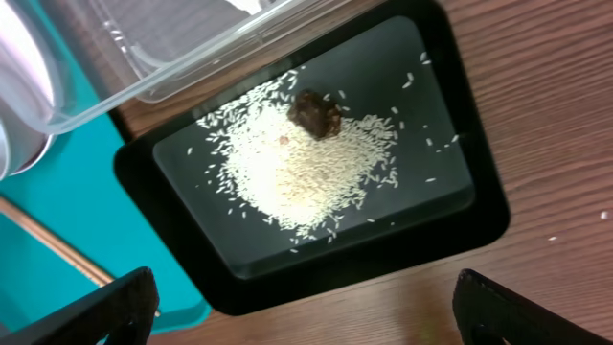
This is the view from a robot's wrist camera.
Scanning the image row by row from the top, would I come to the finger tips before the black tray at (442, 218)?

No.

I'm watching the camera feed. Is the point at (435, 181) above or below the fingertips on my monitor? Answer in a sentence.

In the picture, the point at (435, 181) is above the fingertips.

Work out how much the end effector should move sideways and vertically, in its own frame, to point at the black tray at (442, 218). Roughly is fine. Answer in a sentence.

The gripper should go 120 mm right and 79 mm down.

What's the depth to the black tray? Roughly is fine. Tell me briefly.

Close to 270 mm.

